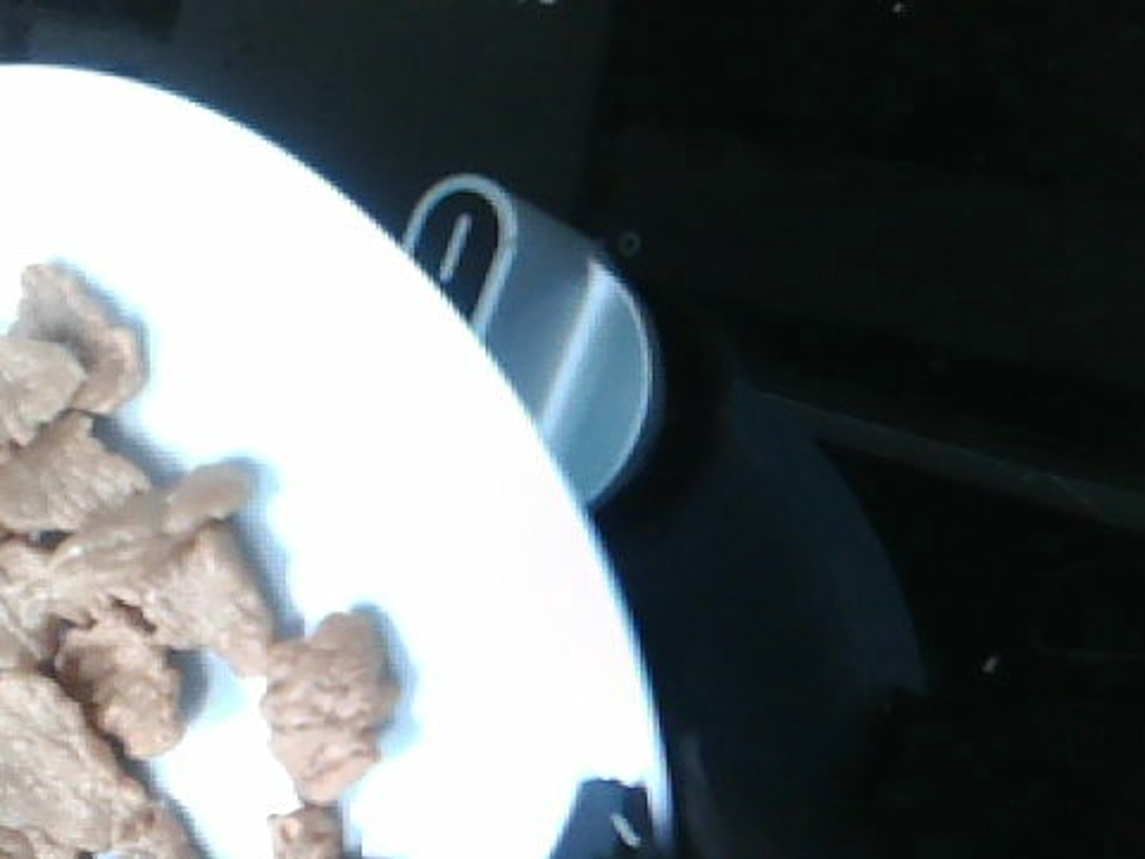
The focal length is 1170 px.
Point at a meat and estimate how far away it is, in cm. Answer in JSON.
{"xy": [332, 696], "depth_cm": 14.3}
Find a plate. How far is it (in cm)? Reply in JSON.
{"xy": [310, 358], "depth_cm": 14.1}
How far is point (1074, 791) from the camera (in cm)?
14.7
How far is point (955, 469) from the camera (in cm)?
15.7
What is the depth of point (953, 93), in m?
0.16
